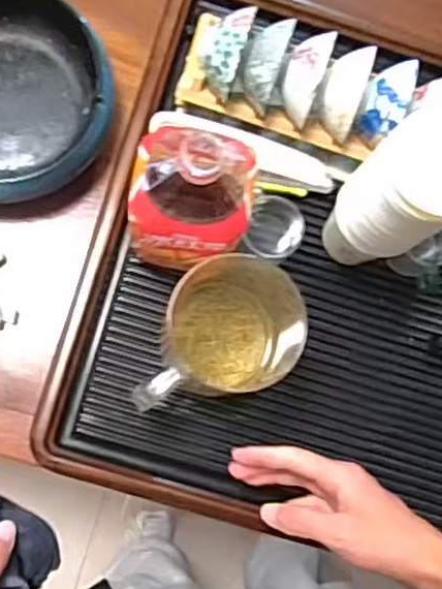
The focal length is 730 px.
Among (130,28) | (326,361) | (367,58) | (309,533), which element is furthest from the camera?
(130,28)

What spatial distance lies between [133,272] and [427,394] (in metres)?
0.305

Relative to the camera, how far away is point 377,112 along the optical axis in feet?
2.066

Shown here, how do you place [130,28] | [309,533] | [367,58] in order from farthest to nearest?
[130,28], [367,58], [309,533]

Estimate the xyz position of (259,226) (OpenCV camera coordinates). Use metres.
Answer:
(0.037, -0.064, 0.697)

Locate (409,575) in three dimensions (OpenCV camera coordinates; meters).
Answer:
(0.118, 0.177, 0.456)

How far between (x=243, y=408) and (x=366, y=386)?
0.123m

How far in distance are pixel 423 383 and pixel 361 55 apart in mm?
309

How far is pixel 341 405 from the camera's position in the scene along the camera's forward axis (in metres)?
0.683

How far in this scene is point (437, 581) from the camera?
451mm

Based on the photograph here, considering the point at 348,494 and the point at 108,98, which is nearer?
the point at 348,494

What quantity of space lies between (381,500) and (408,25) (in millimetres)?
562

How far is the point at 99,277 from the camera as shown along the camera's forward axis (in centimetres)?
66.3

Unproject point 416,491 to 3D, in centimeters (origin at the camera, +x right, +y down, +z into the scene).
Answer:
(18.6, 18.8, 69.3)

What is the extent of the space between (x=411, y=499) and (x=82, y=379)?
0.331 m

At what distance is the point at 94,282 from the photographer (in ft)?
2.167

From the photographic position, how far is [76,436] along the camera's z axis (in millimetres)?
649

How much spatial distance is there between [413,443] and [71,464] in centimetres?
32.2

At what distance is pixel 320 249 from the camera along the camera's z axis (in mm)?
700

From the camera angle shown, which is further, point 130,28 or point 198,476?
point 130,28

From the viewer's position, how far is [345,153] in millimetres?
670

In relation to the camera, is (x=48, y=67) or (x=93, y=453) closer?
(x=93, y=453)

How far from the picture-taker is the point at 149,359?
672 millimetres
